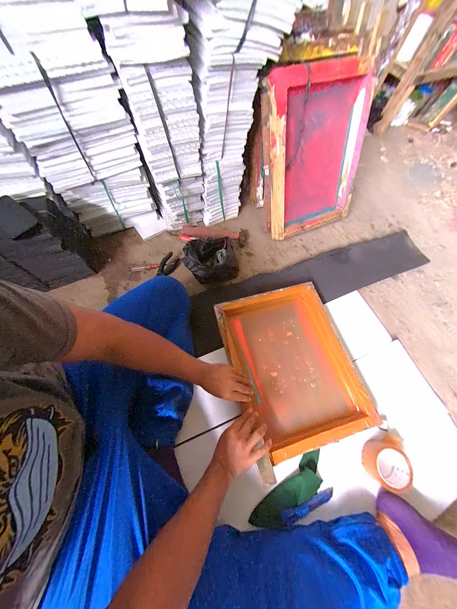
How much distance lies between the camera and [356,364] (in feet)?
2.088

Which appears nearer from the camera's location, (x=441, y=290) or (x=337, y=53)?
(x=337, y=53)

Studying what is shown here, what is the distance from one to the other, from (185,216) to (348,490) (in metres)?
1.002

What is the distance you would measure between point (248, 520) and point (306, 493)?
0.153 metres

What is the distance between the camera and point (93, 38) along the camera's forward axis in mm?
408

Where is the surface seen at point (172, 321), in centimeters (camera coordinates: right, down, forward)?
(-17.9, 5.4, 62.7)

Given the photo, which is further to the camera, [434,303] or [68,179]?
[434,303]

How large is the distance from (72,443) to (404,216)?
4.417 feet

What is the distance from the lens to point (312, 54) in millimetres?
561

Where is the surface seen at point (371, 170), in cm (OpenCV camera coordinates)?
(72.0, -68.0, 99.3)

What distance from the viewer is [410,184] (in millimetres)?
956

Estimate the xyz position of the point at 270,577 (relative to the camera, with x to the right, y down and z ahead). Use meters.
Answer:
(0.083, 0.538, 0.387)

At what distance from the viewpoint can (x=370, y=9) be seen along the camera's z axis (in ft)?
1.799

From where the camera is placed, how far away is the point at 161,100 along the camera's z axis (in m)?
0.486

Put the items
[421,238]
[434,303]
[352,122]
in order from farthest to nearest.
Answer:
[421,238] → [434,303] → [352,122]

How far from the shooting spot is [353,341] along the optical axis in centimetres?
66.4

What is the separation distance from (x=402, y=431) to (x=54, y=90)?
1230mm

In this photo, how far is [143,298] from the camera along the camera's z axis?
578 millimetres

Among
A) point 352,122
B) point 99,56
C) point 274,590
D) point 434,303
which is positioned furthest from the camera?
point 434,303

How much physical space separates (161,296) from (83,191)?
1.407 feet

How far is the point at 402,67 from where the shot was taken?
2.930 feet

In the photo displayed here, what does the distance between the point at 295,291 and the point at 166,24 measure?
2.274 feet

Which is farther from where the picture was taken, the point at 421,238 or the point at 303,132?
the point at 421,238
